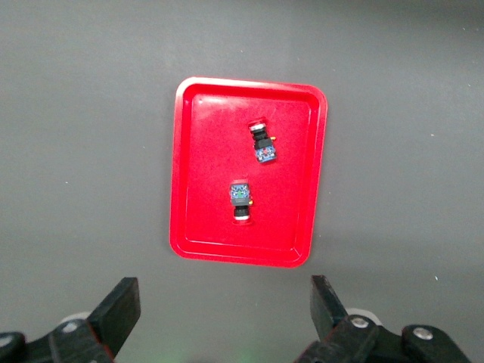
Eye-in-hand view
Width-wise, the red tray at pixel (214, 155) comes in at 27 centimetres.
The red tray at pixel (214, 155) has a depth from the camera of 55 centimetres.
